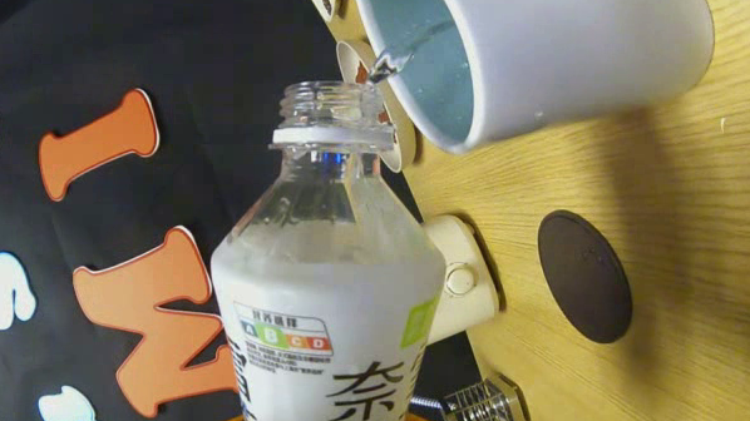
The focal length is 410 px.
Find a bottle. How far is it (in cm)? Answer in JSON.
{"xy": [327, 261], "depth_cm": 8.1}
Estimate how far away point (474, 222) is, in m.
0.373
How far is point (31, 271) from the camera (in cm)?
65.7
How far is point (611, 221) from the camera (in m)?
0.171
